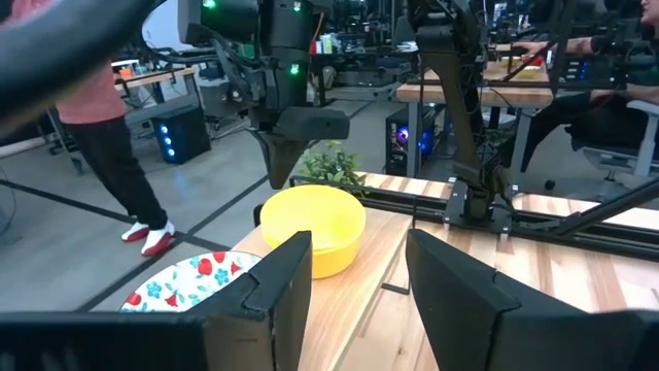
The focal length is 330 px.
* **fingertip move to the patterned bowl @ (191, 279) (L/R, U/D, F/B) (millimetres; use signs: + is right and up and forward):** (-131, -115, 144)
